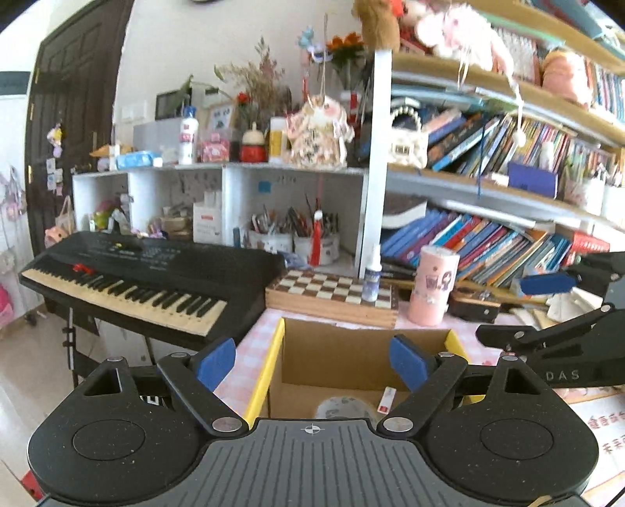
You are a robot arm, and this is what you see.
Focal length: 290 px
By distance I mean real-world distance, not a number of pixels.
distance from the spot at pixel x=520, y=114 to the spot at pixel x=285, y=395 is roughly 29 inches
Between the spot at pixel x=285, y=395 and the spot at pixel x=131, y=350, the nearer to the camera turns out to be the spot at pixel x=285, y=395.
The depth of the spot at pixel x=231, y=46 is 31 inches.
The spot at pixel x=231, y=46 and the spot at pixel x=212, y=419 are 45 inches apart.
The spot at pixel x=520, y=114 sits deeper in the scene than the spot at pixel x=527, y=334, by 13 inches.
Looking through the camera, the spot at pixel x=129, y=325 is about 20 inches away.
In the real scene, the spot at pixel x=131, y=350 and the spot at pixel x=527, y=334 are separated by 52 inches, point to point.
